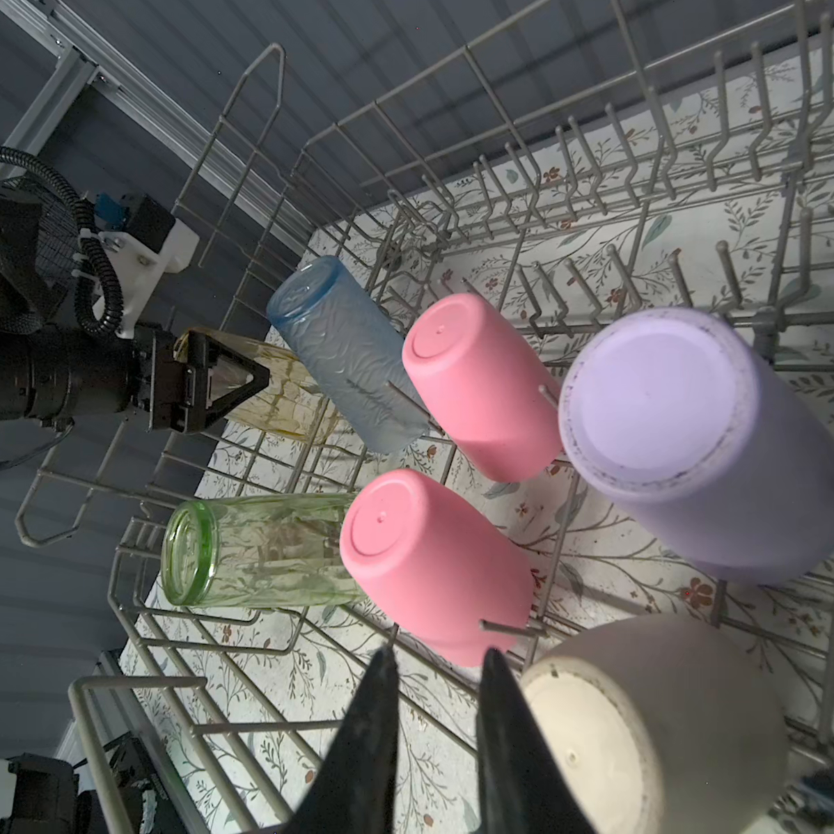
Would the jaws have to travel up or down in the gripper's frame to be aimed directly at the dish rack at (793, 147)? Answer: Up
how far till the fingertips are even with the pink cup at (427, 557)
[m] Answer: 0.106 metres
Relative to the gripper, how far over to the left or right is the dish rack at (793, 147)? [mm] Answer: Right: 253 millimetres
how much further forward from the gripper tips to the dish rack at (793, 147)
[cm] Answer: 30.2 centimetres
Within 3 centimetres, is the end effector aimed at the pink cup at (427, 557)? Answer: No
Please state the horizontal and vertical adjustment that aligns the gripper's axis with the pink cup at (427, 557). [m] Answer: Left: 0.002 metres; down: 0.072 metres
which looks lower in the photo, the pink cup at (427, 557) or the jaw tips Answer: The jaw tips
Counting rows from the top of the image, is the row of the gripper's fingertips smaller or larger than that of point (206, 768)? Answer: Smaller
